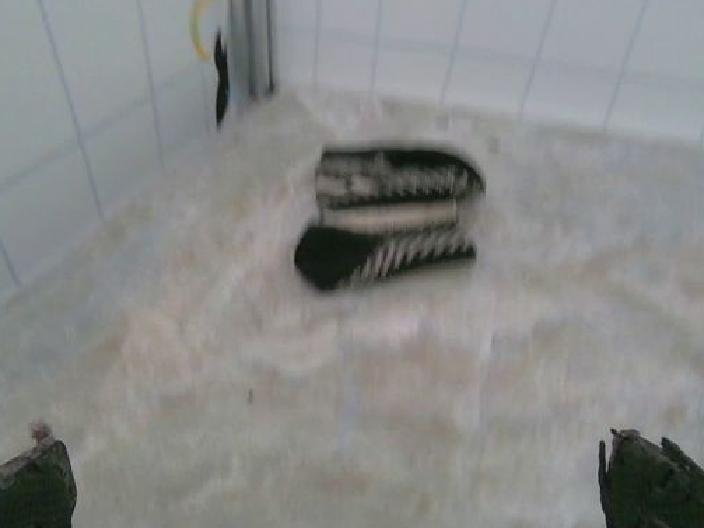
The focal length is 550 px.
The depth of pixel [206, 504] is 186 mm.
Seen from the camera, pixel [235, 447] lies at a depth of 205 mm.
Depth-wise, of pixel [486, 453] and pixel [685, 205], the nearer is pixel [486, 453].
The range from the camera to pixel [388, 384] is 234 mm.
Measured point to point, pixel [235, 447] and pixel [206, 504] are 24 mm apart.
